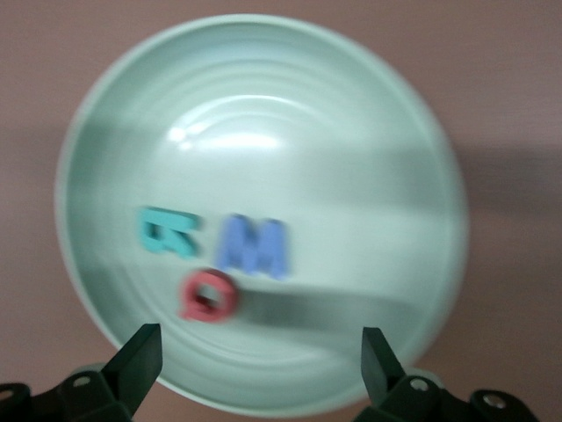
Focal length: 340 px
> Which image direction, left or right, takes a centred tool away from the teal letter @ (168, 230)?
right
> Taking rightward in the camera view as positive, is the sideways position of the teal letter @ (168, 230) minus that of the gripper positive or negative?
negative
